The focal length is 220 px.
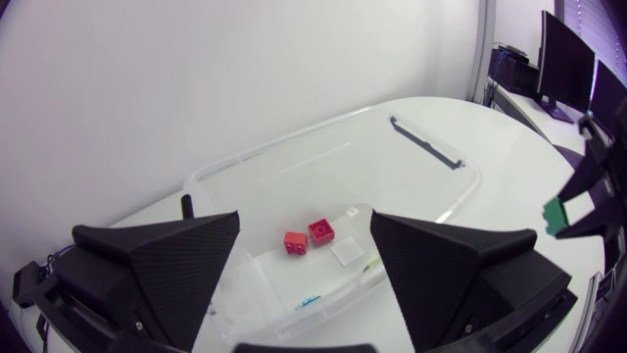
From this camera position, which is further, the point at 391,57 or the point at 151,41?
the point at 391,57

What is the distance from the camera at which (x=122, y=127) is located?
1.080 ft

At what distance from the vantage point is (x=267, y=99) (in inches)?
19.47

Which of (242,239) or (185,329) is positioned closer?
(185,329)

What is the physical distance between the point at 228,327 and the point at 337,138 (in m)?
0.25

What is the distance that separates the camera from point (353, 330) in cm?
22.2

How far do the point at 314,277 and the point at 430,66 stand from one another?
93.9cm

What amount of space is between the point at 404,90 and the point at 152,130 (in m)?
0.83

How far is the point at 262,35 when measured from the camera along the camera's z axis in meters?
0.41

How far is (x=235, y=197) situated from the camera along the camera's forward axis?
0.26 m

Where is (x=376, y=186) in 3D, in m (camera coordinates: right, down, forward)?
(0.124, 0.046, 0.364)

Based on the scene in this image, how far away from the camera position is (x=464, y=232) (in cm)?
5.5

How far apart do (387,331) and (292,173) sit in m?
0.25

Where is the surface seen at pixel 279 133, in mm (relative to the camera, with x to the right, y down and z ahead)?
(-63, -67, 563)

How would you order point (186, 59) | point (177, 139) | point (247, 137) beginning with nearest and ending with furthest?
point (186, 59), point (177, 139), point (247, 137)

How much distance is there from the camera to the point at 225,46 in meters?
0.38

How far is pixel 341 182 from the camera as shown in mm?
333

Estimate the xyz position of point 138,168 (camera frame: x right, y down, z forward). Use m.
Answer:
(-0.361, 0.018, 0.387)

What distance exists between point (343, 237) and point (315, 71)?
1.298 feet

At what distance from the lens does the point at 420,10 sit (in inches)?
23.74

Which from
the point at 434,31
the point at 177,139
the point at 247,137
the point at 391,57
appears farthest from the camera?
the point at 434,31

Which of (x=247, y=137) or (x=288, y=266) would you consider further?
(x=247, y=137)

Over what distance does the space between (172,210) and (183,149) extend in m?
0.14
